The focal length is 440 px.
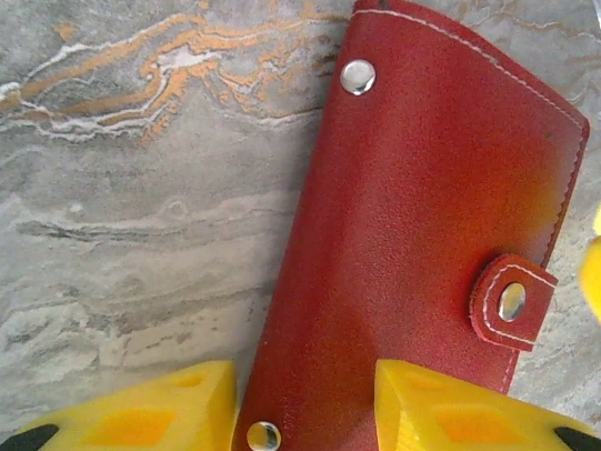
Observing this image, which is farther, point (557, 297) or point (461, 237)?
point (557, 297)

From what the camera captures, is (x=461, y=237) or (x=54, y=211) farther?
(x=461, y=237)

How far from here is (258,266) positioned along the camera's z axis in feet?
0.305

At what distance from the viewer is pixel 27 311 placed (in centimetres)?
7.3

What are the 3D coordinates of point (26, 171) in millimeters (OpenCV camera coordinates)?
(-44, -9, 69)

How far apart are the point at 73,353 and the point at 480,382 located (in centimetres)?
9.5

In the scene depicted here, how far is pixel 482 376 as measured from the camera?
111mm

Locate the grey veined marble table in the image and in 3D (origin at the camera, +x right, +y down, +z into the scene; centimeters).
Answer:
(81, 231), at (-3.8, 0.1, 7.5)

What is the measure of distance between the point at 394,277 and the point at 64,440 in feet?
0.206

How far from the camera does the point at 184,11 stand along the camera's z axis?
0.252 feet

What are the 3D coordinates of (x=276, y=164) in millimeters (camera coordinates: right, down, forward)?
(-5, -13, 91)

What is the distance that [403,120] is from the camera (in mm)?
83

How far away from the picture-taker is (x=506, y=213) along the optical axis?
10.3 centimetres

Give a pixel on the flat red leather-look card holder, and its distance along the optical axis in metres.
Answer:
(426, 176), 0.088 metres

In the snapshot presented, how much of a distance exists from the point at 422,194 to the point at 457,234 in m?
0.014

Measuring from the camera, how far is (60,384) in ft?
0.255

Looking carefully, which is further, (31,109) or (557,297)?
(557,297)

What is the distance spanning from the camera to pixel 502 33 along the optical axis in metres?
0.116

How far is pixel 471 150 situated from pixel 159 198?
0.212 ft
